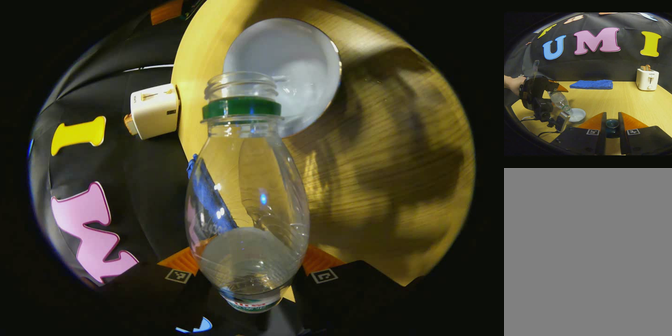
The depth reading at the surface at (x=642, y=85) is 340 mm.
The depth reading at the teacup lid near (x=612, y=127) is 85 mm.
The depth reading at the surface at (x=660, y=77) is 373 mm.
